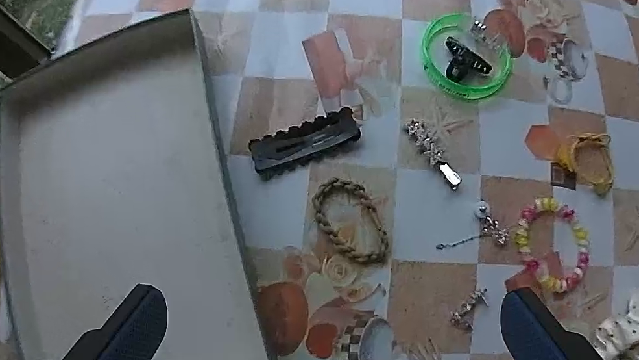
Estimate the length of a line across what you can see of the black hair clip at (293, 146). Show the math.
True span ≈ 8.2 cm
Edges: (252, 162), (358, 123)
Span in the image = √((358 − 252)² + (162 − 123)²) = 113 px
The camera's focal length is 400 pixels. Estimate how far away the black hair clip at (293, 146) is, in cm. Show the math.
Distance from the camera = focal length × true span / span in the image = 400 × 8.2 / 113 = 29.0 cm
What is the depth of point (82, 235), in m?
0.27
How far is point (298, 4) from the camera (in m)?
0.33
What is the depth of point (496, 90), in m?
0.30
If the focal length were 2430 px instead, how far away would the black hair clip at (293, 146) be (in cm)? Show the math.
Distance from the camera = focal length × true span / span in the image = 2430 × 8.2 / 113 = 176.3 cm
